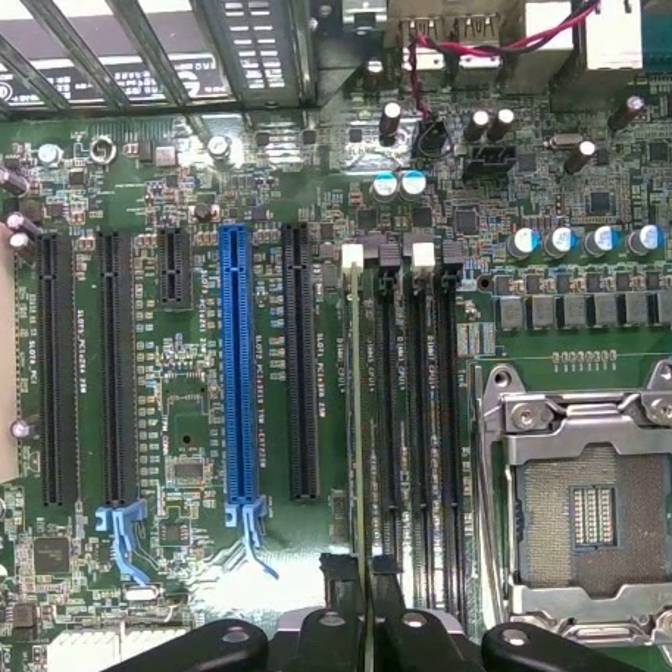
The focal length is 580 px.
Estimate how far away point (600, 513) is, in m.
0.191
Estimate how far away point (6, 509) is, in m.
0.195
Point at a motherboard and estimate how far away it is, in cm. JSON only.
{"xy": [365, 330], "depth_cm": 19.4}
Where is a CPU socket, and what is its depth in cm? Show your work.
Pixel: (603, 552)
Opposite edges: (597, 391), (609, 642)
Size in the image = sqrt((609 - 597)^2 + (642 - 391)^2) = 251 px
Real size: about 8.2 cm
Distance = focal length * real size / size in the image = 580 * 8.2 / 251 = 18.9 cm
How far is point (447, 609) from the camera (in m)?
0.191
